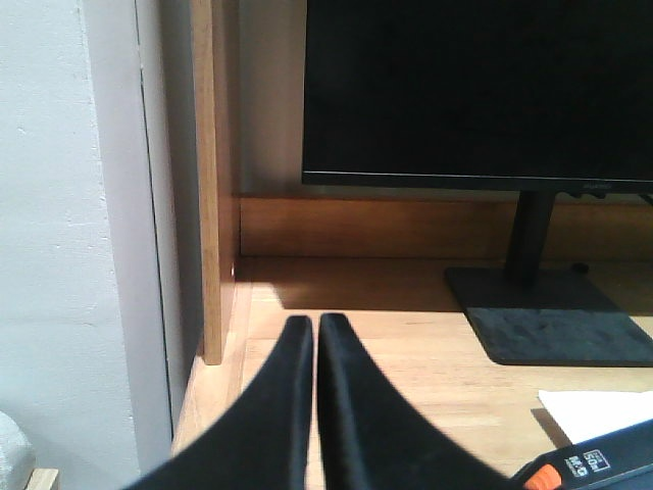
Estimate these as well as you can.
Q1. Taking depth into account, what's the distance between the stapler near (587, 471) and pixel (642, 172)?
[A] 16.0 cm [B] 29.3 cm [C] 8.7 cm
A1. [B]

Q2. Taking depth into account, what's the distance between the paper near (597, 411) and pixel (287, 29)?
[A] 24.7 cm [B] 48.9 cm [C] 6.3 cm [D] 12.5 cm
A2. [B]

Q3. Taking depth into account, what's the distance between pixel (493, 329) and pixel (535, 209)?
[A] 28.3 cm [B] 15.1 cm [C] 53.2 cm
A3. [B]

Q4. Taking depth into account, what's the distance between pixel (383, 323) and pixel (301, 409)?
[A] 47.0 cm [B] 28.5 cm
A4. [A]

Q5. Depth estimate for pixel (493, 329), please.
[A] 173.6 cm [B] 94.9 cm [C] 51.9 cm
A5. [C]

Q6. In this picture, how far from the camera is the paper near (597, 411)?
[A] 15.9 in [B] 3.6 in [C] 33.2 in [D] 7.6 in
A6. [A]

